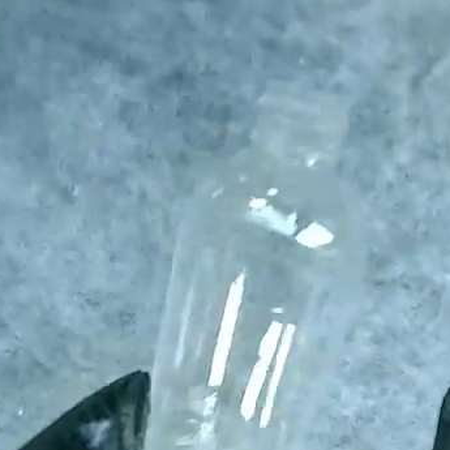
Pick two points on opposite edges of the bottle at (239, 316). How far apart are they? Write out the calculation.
Actual span ≈ 5.0 cm
Edge pixels: (168, 299), (340, 342)
Span in the image = √((340 - 168)² + (342 - 299)²) = 177 px
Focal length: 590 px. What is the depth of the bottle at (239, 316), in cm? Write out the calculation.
Distance = focal length × actual span / span in the image = 590 × 5.0 / 177 = 16.7 cm
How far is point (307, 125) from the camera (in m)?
0.143
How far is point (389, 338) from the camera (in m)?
0.164
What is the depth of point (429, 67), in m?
0.137
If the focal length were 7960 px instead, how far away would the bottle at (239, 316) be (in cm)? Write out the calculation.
Distance = focal length × actual span / span in the image = 7960 × 5.0 / 177 = 224.9 cm
